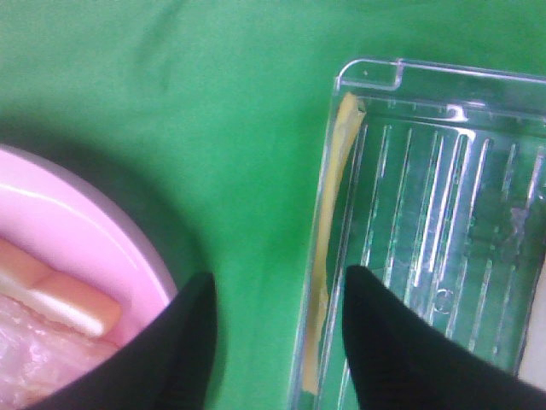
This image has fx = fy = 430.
Relative to the TCP, is the pink plate seen at 55,217 off to the right?
[A] Yes
[B] No
[B]
Compute the depth of the pink plate seen at 55,217 in camera coordinates.
[A] 7.9 in
[B] 11.9 in
[A]
